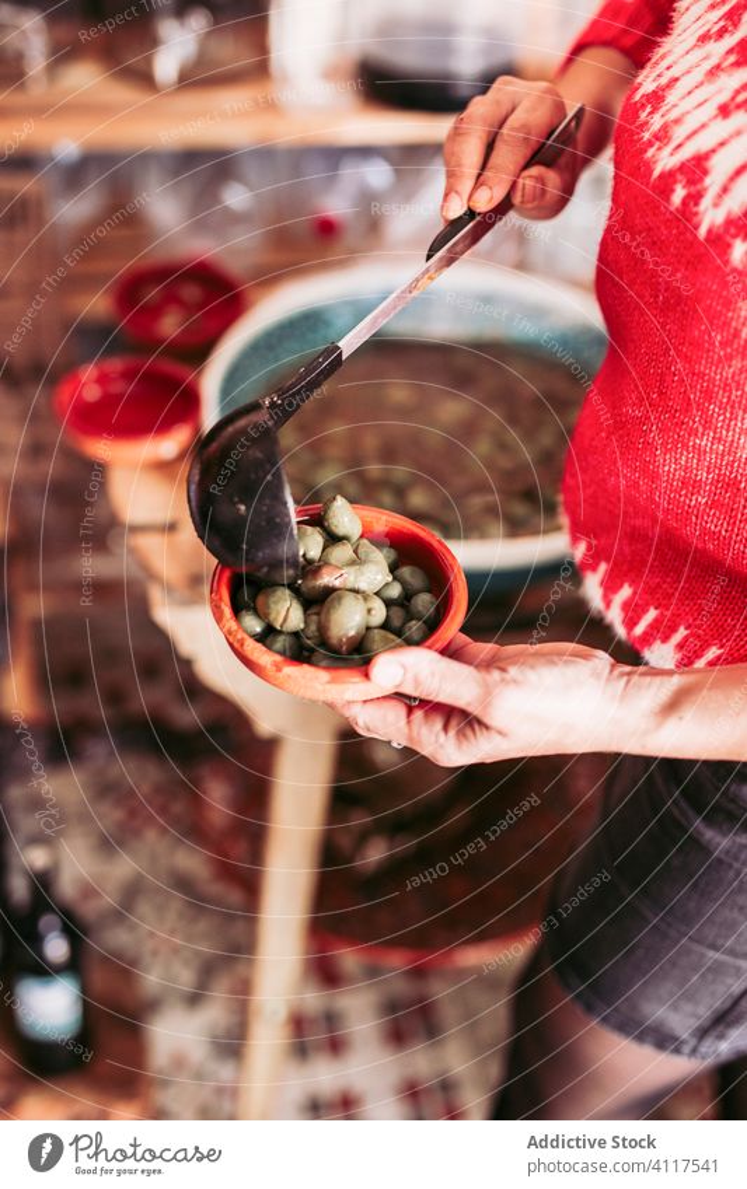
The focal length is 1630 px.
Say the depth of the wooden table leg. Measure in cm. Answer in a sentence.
The estimated depth of the wooden table leg from the camera is 151 cm.
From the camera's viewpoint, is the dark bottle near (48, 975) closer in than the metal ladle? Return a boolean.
False
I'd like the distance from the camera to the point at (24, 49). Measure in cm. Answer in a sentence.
Relative to the camera, the point at (24, 49) sits at a depth of 171 cm.
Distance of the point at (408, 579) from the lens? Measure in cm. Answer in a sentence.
Measured from the camera, the point at (408, 579) is 96 cm away.
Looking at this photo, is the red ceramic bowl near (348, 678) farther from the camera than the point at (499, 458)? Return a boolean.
False
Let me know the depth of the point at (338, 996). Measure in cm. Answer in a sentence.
In camera coordinates, the point at (338, 996) has a depth of 183 cm.
